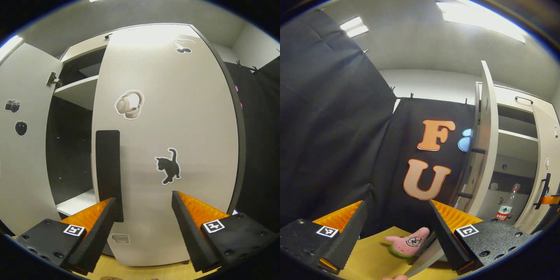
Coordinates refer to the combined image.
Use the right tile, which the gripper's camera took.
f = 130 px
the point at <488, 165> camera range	17.4 cm.
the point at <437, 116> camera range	103.8 cm.
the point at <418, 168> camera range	88.4 cm.
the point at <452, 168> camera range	83.2 cm.
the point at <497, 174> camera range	61.1 cm.
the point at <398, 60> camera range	170.0 cm.
